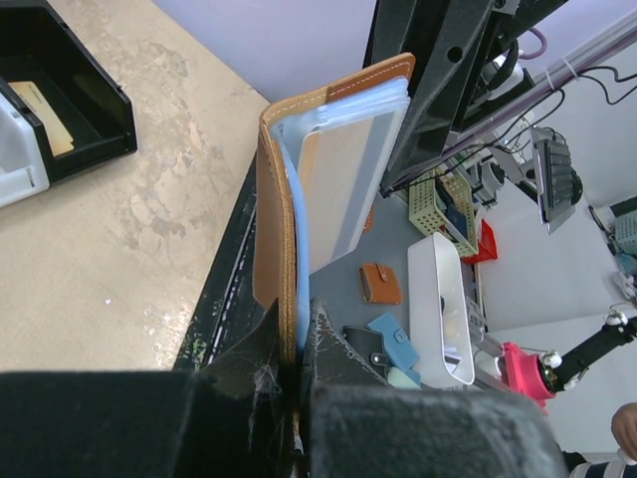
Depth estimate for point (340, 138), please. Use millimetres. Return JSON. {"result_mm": 146}
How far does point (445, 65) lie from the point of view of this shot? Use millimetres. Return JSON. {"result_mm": 202}
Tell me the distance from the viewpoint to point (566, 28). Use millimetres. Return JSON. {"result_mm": 672}
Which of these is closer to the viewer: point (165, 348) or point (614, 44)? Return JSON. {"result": "point (165, 348)"}
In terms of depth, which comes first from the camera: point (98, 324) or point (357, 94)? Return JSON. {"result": "point (357, 94)"}
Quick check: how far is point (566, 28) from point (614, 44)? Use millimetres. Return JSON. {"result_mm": 80}
